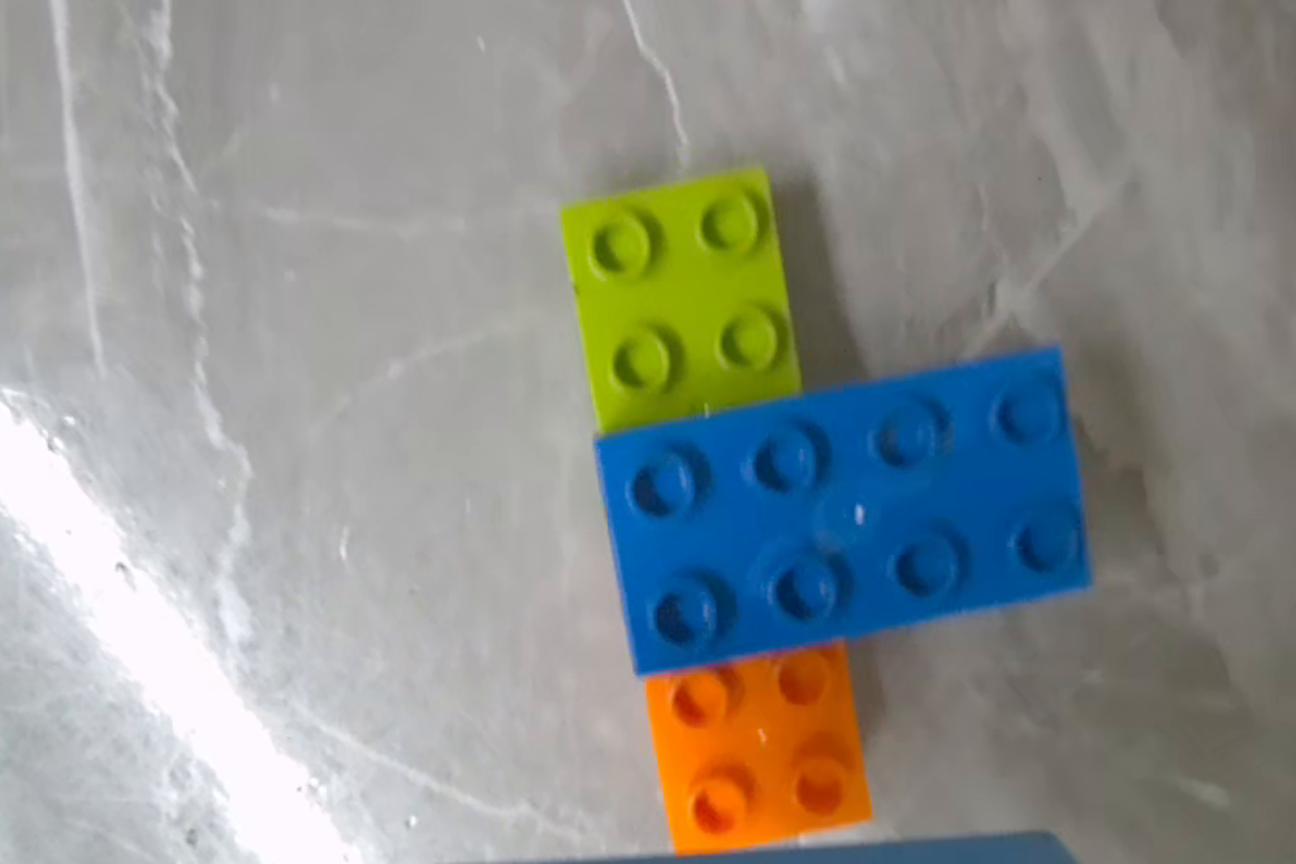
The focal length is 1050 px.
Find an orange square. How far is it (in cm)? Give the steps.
Position in the image: (756, 728)
Edge pixels: (661, 769), (860, 732)
Span in the image = √((860 - 661)² + (769 - 732)²) = 202 px
Actual span ≈ 3.1 cm
Distance from the camera = focal length × actual span / span in the image = 1050 × 3.1 / 202 = 16.1 cm
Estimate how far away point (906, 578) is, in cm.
14.2
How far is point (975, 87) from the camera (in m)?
0.173
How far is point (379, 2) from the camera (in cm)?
17.1
